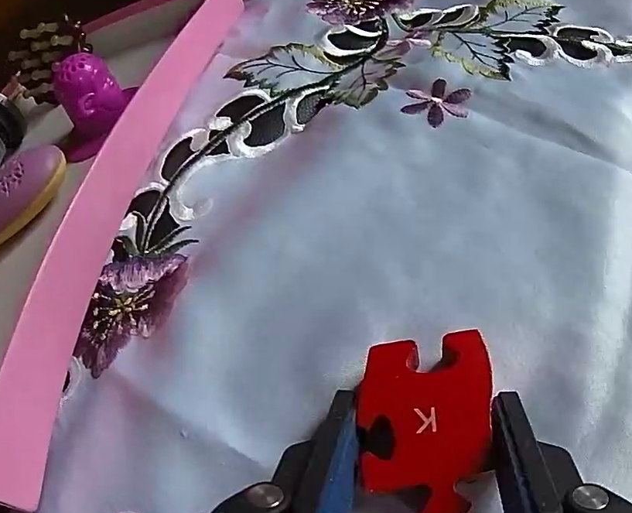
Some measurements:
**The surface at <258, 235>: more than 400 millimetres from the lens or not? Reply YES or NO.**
NO

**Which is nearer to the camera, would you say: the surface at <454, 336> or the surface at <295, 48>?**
the surface at <454, 336>

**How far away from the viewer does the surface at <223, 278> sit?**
159 millimetres

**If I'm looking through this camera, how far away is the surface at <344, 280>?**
147 millimetres

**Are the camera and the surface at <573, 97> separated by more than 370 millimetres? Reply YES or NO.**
NO

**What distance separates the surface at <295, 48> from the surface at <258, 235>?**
122 millimetres

